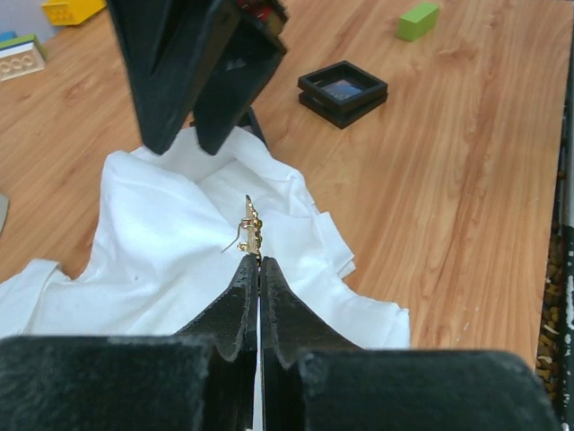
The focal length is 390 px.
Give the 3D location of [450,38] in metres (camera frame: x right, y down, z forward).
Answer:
(0.202, -0.220, 0.493)

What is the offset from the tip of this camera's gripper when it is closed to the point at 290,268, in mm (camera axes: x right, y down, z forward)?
(12, 18, 123)

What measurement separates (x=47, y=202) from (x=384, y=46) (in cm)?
43.3

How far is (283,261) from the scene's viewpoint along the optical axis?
263 millimetres

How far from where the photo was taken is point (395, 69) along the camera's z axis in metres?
0.46

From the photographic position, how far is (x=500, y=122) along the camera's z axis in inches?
15.52

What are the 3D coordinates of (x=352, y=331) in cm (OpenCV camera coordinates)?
(3.9, 7.1, 23.9)

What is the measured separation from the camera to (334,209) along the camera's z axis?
344 mm

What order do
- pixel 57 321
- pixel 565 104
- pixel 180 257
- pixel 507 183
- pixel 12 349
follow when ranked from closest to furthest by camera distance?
pixel 12 349, pixel 180 257, pixel 57 321, pixel 507 183, pixel 565 104

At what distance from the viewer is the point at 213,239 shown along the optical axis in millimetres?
217

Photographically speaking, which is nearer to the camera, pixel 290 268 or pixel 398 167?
pixel 290 268

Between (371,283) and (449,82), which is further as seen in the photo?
(449,82)

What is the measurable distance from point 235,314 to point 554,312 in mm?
284

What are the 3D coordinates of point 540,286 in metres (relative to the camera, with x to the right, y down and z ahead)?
(0.182, 0.052, 0.288)

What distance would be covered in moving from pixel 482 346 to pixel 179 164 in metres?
0.26

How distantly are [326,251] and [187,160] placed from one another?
133 mm

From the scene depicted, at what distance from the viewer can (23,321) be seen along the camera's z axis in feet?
0.89

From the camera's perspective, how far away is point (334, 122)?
408mm

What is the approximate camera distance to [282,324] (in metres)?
0.08

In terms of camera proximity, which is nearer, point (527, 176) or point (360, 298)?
point (360, 298)

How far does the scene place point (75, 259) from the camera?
1.089 feet

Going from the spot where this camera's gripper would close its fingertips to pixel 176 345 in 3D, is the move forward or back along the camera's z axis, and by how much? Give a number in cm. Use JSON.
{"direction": "back", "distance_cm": 11.6}

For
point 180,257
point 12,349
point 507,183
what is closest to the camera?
point 12,349

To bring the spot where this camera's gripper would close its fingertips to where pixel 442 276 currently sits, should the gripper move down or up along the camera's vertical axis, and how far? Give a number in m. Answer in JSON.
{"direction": "down", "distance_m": 0.027}

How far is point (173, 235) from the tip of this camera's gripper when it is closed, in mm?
90

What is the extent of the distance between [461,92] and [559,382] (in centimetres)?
29.4

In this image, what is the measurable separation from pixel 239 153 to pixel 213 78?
7.3 centimetres
